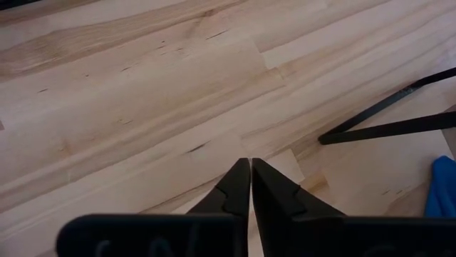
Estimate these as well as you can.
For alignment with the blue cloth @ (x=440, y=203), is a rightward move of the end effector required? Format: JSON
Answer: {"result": true}
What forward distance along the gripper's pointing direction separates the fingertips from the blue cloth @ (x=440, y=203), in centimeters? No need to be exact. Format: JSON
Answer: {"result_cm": 16}
